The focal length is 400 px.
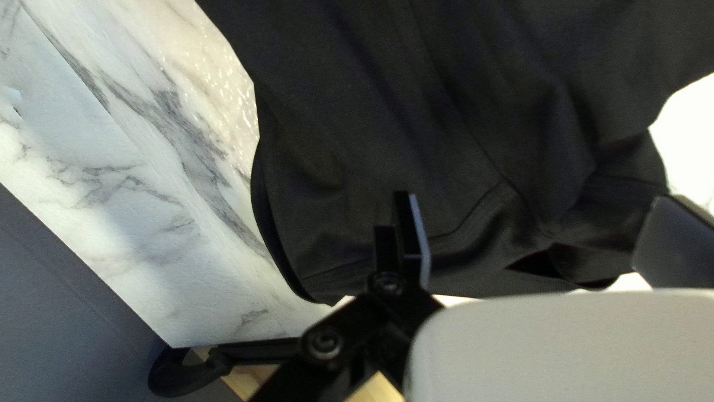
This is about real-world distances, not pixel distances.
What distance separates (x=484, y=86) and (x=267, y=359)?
0.32 m

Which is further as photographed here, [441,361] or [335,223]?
[335,223]

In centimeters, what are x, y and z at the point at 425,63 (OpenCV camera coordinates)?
(2.5, -5.6, 15.2)

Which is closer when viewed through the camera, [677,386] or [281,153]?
[677,386]

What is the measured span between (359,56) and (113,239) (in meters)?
0.29

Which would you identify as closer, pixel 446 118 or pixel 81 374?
pixel 446 118

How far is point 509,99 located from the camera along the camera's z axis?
6.09 inches

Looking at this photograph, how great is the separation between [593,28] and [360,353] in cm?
14.1

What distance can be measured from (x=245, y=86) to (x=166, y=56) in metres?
0.05

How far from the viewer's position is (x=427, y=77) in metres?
0.15

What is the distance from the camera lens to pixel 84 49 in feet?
0.76

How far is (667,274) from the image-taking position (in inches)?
4.96

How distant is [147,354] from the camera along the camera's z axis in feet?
1.45

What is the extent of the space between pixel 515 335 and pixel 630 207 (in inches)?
4.38

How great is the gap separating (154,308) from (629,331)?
1.345ft

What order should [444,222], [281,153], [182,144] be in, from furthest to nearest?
1. [182,144]
2. [281,153]
3. [444,222]

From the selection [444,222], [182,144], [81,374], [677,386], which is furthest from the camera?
[81,374]

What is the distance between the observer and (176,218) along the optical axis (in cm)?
30.1

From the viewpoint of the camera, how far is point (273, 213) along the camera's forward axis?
21.9 cm

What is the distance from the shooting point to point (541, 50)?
0.15m

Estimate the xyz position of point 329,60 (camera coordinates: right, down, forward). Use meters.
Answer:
(-0.011, -0.056, 0.149)

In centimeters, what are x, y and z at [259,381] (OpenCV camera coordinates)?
(-11.2, 19.2, 45.3)

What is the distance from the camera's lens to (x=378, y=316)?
10.0cm
